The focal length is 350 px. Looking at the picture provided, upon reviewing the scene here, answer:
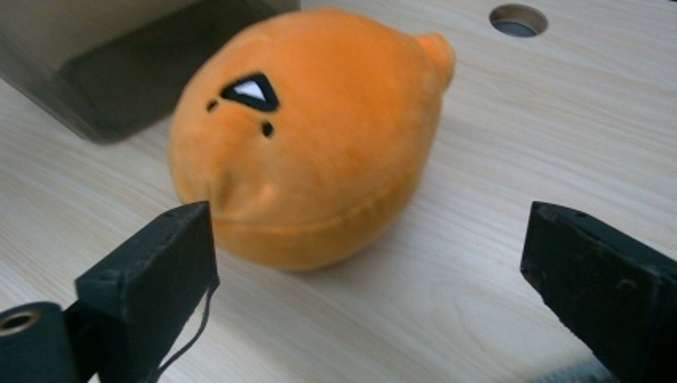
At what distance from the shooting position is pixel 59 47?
19.0 centimetres

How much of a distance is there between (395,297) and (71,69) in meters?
0.228

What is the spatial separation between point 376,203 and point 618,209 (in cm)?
17.1

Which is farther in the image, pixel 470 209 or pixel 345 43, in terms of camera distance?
pixel 470 209

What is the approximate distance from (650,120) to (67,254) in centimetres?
39.9

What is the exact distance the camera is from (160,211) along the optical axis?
0.224 metres

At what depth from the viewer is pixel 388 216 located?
151mm

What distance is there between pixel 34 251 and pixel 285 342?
17.0 cm

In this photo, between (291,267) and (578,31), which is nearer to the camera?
(291,267)

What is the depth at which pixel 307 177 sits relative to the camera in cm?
12.9

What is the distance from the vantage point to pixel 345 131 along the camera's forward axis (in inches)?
5.08

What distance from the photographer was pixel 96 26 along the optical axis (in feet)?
0.634

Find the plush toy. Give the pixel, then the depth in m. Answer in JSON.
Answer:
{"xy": [312, 136], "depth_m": 0.127}

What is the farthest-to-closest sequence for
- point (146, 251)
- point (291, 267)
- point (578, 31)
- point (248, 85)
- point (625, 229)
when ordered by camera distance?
point (578, 31), point (625, 229), point (291, 267), point (248, 85), point (146, 251)

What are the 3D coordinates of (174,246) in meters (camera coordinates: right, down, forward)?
(-0.034, 0.011, 0.072)

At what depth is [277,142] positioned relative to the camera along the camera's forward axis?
12.8 cm

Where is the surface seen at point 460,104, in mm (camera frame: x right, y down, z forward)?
(92, -65, 260)

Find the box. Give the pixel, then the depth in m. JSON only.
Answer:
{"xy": [134, 55], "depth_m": 0.219}

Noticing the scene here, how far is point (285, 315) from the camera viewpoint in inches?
7.38
